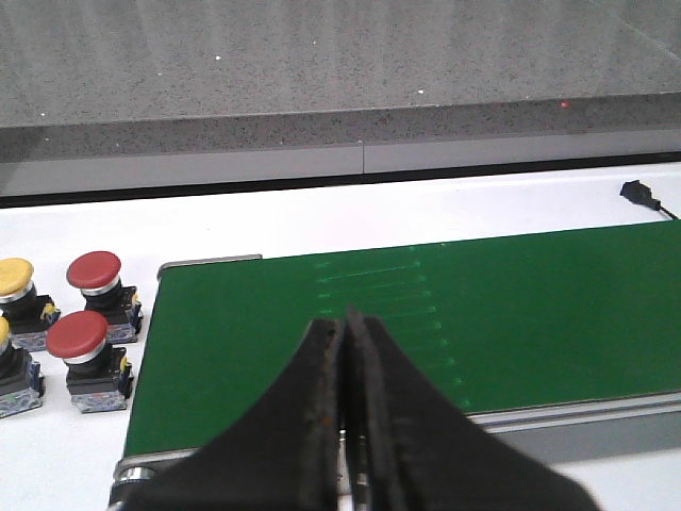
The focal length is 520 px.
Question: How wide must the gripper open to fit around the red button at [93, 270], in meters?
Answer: 0.037

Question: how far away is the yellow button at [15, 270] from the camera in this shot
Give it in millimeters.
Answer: 389

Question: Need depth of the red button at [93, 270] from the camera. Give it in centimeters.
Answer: 38.8

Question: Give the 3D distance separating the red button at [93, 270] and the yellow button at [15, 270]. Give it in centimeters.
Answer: 5.8

